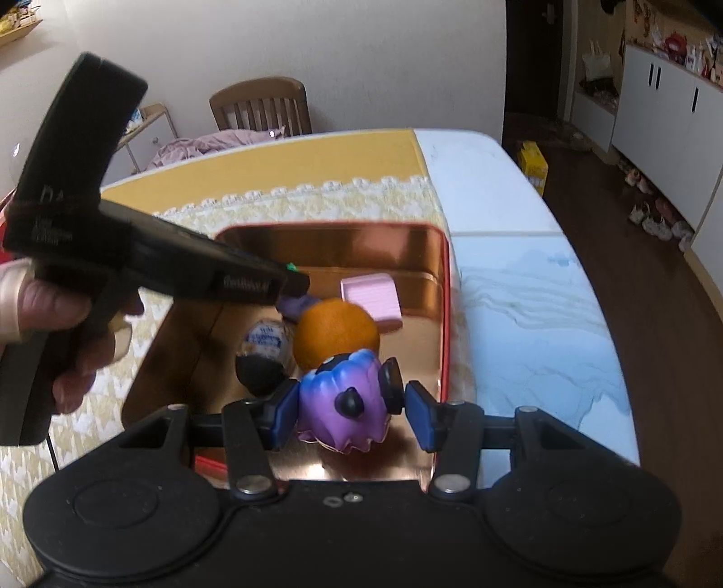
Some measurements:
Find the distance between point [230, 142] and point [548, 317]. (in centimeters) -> 105.3 centimeters
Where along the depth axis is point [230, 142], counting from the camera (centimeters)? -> 94.6 centimeters
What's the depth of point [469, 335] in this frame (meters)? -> 0.242 meters
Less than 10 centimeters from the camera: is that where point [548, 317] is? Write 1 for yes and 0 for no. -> 0
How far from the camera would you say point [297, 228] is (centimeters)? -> 25.3 centimeters
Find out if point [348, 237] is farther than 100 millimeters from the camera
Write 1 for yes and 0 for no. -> 1
